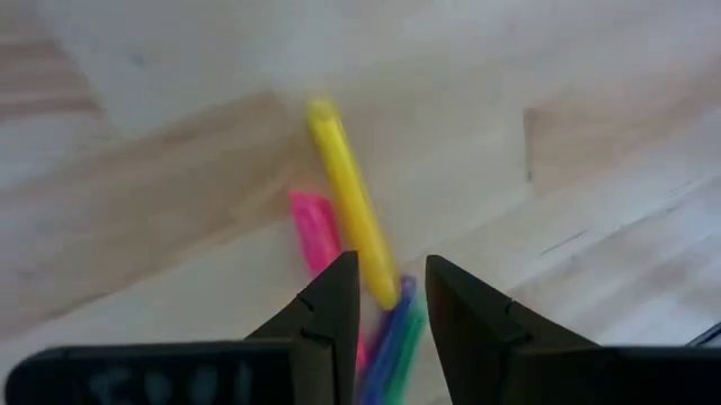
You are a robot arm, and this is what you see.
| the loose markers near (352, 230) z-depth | 5.6 inches |
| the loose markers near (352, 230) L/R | left |
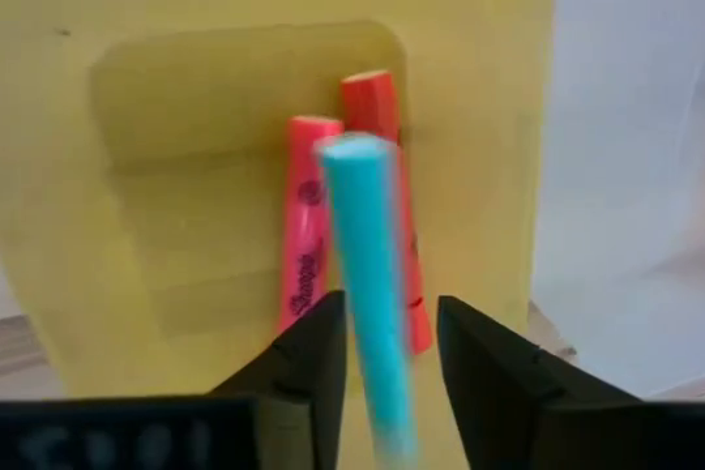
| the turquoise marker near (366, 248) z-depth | 5.2 inches |
